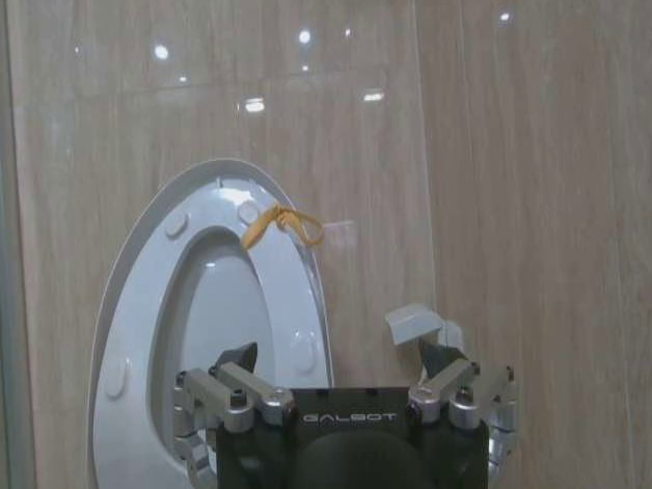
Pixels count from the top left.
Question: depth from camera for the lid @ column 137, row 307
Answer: about 57.5 cm

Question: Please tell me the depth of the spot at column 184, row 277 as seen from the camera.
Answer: about 61.0 cm

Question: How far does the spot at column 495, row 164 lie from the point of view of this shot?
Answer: about 57.2 cm

